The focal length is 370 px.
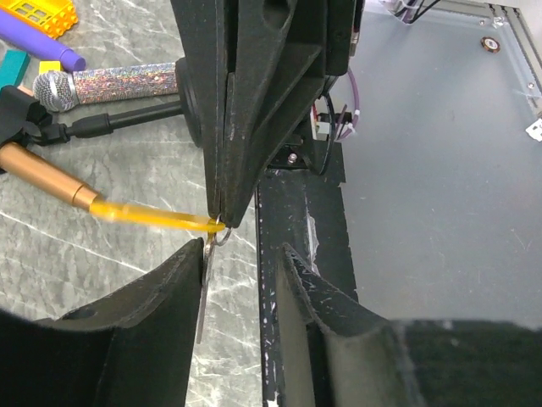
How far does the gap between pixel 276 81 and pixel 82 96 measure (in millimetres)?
402

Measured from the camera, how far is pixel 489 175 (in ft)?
1.888

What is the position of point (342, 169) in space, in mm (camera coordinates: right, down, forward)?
(100, -48, 517)

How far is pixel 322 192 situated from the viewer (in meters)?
0.493

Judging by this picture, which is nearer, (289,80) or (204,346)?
(289,80)

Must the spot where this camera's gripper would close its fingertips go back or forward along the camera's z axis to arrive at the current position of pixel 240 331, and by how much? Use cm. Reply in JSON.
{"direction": "forward", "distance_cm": 25.1}

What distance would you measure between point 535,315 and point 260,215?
0.383 m

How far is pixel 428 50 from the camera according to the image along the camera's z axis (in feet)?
2.217

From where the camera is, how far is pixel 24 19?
1.608 ft

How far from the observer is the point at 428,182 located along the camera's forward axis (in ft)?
1.777

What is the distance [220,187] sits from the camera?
139mm

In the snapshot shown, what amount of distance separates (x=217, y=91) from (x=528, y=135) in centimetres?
68.8

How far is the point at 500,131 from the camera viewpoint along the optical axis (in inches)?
24.57

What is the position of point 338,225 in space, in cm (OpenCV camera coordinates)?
(8.6, 2.9, 47.7)

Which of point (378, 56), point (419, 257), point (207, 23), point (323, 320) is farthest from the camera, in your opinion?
point (378, 56)

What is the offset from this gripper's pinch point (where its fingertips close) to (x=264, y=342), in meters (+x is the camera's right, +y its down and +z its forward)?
(0.006, 0.134, 0.253)

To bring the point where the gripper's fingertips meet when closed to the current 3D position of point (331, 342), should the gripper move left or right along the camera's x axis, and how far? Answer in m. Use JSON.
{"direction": "right", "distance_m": 0.020}

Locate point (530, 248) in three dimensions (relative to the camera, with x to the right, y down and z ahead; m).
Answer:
(0.370, 0.063, 0.533)

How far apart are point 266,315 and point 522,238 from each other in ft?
1.292

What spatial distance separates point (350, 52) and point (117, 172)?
36.8 centimetres

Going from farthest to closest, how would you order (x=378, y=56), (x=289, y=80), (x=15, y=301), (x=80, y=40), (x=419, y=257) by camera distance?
(x=378, y=56) > (x=80, y=40) > (x=419, y=257) > (x=15, y=301) > (x=289, y=80)

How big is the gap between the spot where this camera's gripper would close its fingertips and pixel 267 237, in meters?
0.305

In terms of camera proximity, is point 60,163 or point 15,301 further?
point 60,163

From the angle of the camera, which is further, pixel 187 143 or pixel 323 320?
pixel 187 143

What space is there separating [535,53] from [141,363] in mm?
931

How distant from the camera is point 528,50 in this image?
0.743m

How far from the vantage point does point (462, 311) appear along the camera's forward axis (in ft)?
1.531
